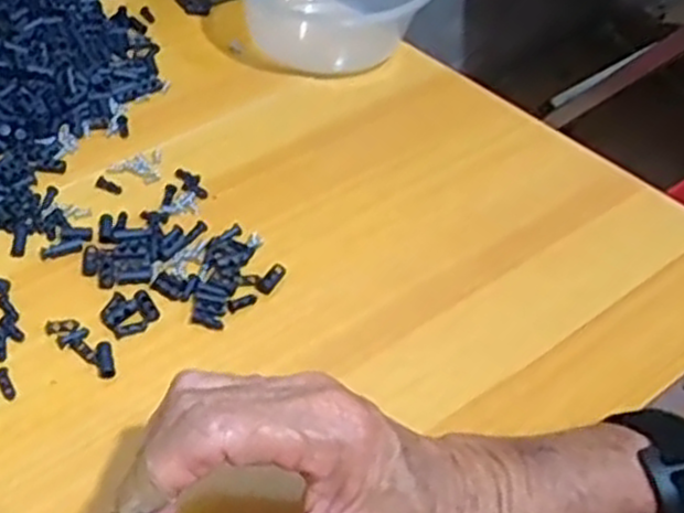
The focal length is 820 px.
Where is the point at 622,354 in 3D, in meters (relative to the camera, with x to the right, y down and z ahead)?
(0.132, 0.048, 0.446)

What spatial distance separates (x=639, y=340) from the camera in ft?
1.496

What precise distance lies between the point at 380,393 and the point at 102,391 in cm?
13.5

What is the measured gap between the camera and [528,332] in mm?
452

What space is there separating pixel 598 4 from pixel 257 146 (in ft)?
3.585

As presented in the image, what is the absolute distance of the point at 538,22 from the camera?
149.1 cm

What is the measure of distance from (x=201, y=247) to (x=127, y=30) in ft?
0.781

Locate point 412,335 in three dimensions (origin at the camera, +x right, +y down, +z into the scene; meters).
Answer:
(0.032, 0.041, 0.439)

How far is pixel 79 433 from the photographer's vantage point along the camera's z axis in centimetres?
36.8

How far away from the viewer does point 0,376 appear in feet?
1.240

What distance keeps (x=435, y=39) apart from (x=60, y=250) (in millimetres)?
927

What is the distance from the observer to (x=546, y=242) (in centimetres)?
50.5

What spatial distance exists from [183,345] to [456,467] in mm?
157

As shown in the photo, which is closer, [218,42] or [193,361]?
[193,361]

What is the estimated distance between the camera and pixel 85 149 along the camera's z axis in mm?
505

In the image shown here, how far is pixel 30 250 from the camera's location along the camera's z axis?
1.435 feet

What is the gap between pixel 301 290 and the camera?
44.9cm

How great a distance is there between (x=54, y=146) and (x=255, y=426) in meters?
0.304

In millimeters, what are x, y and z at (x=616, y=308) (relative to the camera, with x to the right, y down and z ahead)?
(136, 27, 469)

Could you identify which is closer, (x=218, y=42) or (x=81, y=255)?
(x=81, y=255)
